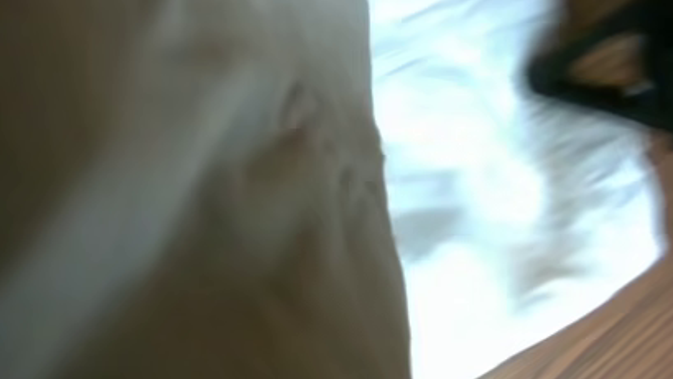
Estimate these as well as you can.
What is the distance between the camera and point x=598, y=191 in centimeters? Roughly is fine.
34

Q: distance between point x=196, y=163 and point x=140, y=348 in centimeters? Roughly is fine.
7

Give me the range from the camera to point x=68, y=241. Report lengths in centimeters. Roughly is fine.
17

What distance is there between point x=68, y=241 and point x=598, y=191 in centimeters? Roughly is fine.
30

